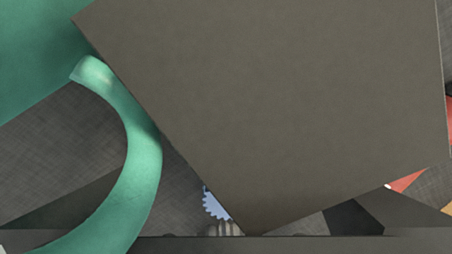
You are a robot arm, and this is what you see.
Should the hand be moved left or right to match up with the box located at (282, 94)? right
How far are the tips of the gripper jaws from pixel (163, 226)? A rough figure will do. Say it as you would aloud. seven centimetres
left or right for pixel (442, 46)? right
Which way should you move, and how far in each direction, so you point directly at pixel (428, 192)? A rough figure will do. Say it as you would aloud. right by thirteen centimetres, down by three centimetres
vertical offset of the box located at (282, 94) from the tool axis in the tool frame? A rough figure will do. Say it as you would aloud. up by six centimetres
